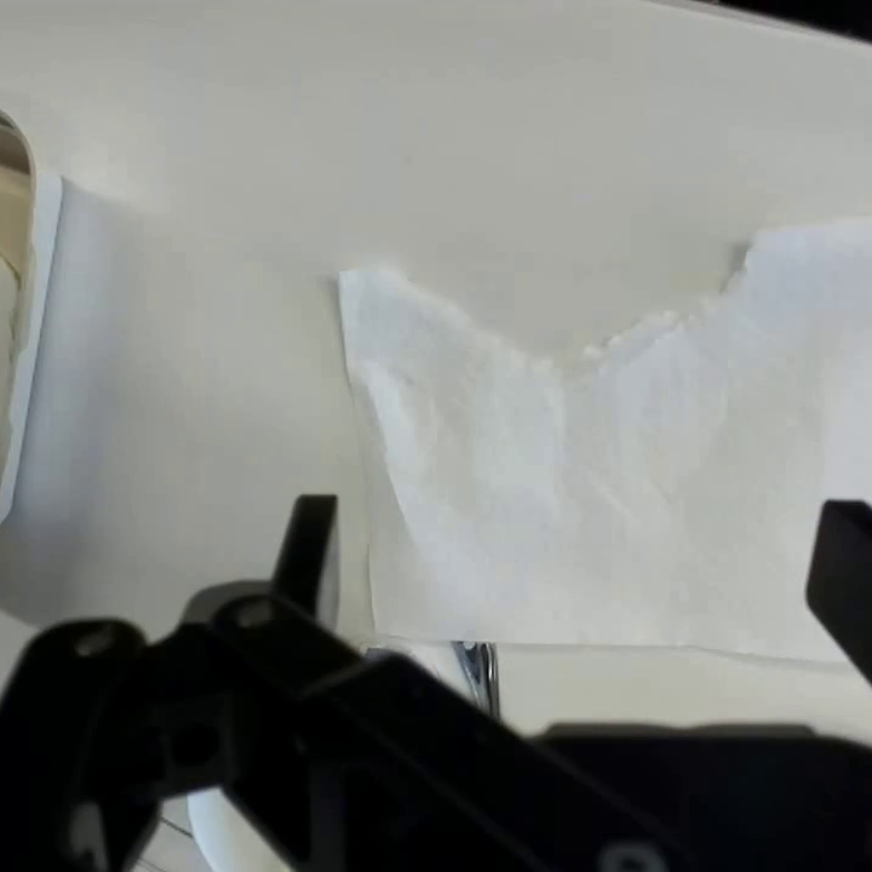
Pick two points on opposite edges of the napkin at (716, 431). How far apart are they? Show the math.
True span ≈ 15.1 cm
Edge pixels: (704, 305), (739, 652)
Span in pixels = √((739 - 704)² + (652 - 305)²) = 349 px
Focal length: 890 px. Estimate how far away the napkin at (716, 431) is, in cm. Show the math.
Depth = focal length × true span / span in pixels = 890 × 15.1 / 349 = 38.5 cm
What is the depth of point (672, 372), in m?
0.373
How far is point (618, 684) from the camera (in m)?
0.409
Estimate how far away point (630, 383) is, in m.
0.380
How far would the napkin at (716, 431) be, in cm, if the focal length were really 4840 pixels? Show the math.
Depth = focal length × true span / span in pixels = 4840 × 15.1 / 349 = 209.4 cm
